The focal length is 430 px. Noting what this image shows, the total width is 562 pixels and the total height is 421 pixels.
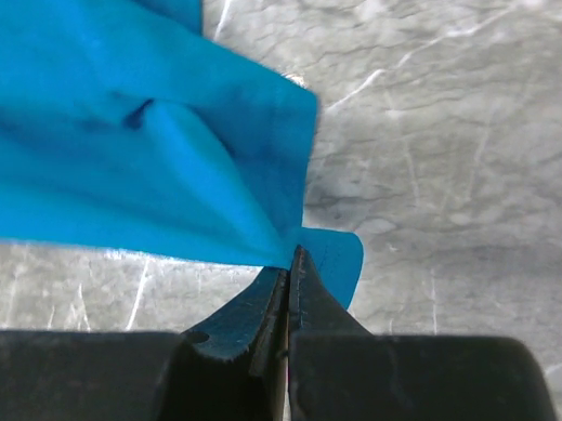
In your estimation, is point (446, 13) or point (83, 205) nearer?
point (446, 13)

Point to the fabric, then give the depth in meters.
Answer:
(115, 144), 0.224 meters

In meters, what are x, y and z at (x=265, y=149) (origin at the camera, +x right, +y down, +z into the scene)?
(-0.007, -0.031, 0.215)

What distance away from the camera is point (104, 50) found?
20.8 centimetres

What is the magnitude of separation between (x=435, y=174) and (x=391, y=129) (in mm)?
31

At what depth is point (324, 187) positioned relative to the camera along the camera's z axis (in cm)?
21.7

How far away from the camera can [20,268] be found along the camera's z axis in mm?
275

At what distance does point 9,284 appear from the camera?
279 mm

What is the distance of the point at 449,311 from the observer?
211mm

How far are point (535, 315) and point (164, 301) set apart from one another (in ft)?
0.654

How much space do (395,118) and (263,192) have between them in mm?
74

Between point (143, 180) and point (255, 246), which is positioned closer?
point (255, 246)

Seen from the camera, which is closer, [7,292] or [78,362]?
[78,362]

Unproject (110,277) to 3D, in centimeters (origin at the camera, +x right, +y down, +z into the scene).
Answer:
(-10.1, 4.0, 25.9)

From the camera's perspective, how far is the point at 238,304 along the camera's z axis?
96 millimetres

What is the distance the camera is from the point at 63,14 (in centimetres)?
21.3

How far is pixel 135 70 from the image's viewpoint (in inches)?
8.17

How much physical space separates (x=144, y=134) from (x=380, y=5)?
0.132m
